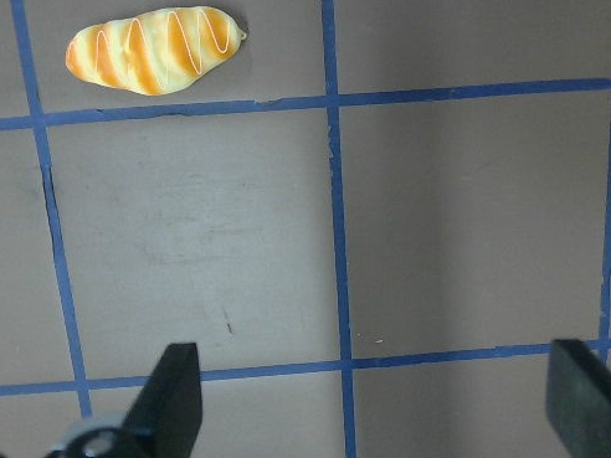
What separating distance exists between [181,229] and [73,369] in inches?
6.55

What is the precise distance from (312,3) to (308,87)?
0.215 feet

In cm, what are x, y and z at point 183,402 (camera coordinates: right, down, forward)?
(-2.6, 3.8, 12.9)

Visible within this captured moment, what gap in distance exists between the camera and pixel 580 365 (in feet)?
0.414

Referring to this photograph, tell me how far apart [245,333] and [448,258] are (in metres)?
0.194

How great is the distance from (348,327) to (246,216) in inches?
5.35

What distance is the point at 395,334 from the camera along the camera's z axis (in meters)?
0.529

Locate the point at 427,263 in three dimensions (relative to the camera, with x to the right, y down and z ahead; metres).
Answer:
(0.108, 0.031, 0.511)

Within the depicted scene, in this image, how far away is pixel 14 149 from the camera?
486 millimetres

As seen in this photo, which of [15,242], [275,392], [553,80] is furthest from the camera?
[275,392]

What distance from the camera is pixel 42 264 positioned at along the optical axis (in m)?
0.511

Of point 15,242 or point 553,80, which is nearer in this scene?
point 553,80

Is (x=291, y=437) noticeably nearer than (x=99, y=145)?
No

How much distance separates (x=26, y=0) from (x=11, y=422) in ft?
1.220

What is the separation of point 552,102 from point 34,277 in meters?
0.466

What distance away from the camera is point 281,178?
1.614ft

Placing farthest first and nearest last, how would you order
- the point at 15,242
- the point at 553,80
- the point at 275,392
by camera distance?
the point at 275,392
the point at 15,242
the point at 553,80

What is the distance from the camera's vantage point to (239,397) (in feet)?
1.786

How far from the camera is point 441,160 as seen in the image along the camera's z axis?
0.487 metres

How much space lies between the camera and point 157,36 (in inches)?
16.88

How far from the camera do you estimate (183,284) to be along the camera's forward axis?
1.694 feet

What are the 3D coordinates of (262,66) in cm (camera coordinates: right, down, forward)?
(-3.5, -13.1, 46.8)

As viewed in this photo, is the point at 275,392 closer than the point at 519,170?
No
